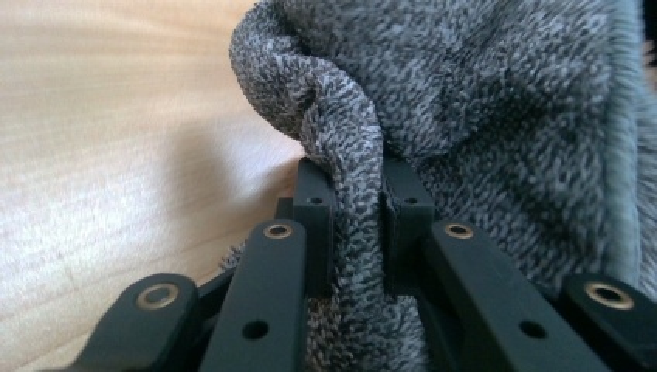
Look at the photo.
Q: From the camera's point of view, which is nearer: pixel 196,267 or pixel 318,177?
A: pixel 318,177
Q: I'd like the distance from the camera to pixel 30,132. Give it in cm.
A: 11.5
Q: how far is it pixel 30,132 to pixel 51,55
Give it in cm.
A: 3.5
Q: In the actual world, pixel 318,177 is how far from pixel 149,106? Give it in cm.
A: 9.2
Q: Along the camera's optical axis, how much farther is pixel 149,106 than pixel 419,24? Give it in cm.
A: 3.4
